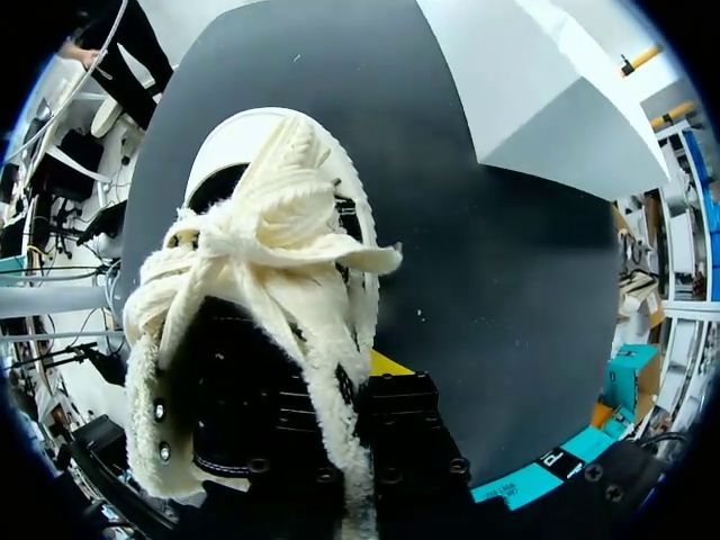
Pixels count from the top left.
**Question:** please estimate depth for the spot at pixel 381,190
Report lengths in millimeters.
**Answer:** 180

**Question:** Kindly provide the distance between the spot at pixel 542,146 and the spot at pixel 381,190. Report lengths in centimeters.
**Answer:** 15

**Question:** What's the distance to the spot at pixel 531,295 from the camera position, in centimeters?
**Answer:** 19

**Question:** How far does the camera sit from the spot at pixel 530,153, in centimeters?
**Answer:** 15

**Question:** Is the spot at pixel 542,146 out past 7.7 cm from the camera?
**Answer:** yes

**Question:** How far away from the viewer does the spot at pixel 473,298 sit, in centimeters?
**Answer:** 18

